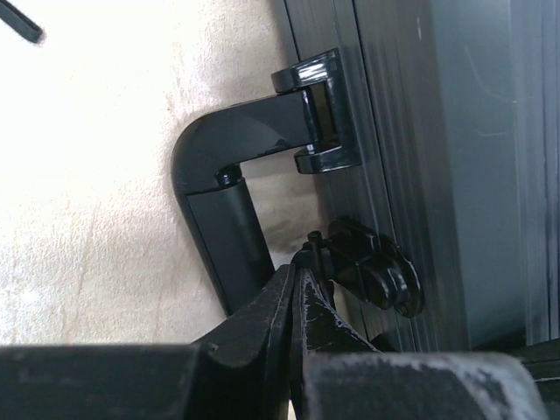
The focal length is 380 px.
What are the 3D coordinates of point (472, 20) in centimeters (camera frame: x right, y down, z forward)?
(4.1, -4.1, 7.7)

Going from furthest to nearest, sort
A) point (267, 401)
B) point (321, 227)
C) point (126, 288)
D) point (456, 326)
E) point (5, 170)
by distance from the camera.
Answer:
point (321, 227), point (126, 288), point (5, 170), point (456, 326), point (267, 401)

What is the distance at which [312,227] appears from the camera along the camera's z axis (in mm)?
180

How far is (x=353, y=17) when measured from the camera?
0.099m

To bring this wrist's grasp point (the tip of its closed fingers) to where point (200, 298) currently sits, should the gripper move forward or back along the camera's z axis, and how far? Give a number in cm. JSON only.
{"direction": "forward", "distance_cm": 2.0}

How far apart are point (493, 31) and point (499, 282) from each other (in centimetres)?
6.4

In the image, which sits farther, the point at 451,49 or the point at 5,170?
the point at 5,170

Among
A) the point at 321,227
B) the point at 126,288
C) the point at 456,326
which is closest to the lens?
the point at 456,326

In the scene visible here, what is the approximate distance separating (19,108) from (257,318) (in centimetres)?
10.6

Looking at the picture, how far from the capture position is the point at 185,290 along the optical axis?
165 millimetres

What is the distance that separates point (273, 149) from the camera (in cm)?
12.5

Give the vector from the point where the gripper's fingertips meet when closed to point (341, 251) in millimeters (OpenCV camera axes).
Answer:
(17, -10, -8)

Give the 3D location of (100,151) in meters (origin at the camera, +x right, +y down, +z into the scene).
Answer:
(-0.064, -0.021, 0.141)

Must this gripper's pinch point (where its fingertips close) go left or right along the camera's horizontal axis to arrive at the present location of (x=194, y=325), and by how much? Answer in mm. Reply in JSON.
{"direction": "left", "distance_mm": 44}

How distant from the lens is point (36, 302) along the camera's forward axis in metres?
0.145

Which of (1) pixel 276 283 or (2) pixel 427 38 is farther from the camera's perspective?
(1) pixel 276 283

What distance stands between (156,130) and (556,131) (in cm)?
13.5

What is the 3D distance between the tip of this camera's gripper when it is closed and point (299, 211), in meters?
0.037

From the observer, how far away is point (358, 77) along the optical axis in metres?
0.105

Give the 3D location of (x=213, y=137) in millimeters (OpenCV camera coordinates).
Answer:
(-22, -24, 129)

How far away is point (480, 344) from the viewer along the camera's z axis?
0.104 meters

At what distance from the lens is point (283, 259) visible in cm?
17.9

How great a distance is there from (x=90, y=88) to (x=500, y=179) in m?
0.133

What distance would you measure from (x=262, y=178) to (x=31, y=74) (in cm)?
8.7

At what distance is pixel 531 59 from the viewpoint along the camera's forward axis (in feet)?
0.312

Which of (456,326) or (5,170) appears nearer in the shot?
(456,326)

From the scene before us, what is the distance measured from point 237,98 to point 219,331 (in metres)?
0.100
